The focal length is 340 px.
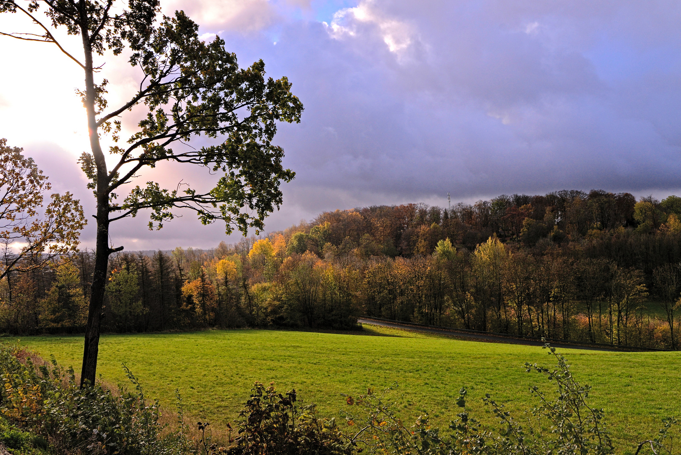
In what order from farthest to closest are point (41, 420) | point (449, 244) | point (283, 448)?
point (449, 244) > point (41, 420) > point (283, 448)

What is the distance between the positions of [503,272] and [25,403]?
180 feet

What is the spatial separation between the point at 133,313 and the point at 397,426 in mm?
49286

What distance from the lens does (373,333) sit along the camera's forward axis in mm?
50344

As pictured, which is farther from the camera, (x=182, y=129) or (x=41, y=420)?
(x=182, y=129)

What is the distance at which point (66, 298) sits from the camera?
4119 centimetres

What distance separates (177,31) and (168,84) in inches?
53.8

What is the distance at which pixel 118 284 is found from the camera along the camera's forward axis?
144 ft

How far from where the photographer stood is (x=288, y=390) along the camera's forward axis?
51.0ft

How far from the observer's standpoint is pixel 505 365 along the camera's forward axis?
845 inches

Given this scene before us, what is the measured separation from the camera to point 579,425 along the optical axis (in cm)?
453

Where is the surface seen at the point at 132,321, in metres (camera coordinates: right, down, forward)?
(-26.87, 12.17, 43.97)

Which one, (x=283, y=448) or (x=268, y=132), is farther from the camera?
(x=268, y=132)

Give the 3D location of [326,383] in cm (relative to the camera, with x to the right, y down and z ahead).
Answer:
(-74, 818, 1783)

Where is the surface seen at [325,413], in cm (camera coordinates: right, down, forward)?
(-58, 734, 1346)

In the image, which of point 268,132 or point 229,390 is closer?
point 268,132

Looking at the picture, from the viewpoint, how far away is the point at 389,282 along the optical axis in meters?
59.8

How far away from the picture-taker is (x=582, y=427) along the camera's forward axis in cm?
428

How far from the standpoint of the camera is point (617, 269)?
48656 mm

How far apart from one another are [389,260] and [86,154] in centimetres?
6241

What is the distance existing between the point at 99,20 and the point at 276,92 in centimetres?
463

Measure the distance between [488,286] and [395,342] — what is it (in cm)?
2680

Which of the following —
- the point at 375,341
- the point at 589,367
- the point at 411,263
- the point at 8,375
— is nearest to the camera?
the point at 8,375
